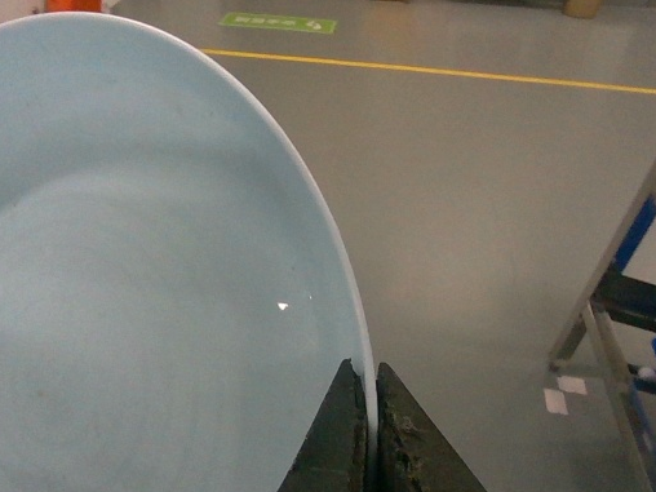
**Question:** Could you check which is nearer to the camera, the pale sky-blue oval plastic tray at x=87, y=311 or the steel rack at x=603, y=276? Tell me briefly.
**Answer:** The pale sky-blue oval plastic tray, I think.

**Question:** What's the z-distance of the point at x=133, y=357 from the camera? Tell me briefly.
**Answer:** About 12.5 centimeters.

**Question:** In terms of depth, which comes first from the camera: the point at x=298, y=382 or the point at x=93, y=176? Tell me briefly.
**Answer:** That's the point at x=298, y=382.

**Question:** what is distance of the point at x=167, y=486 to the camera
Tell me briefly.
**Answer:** The camera is 11.6 centimeters from the point at x=167, y=486.

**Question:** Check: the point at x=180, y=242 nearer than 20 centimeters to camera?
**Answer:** yes

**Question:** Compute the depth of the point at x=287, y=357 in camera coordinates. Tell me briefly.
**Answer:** Estimated at 11.1 centimeters.

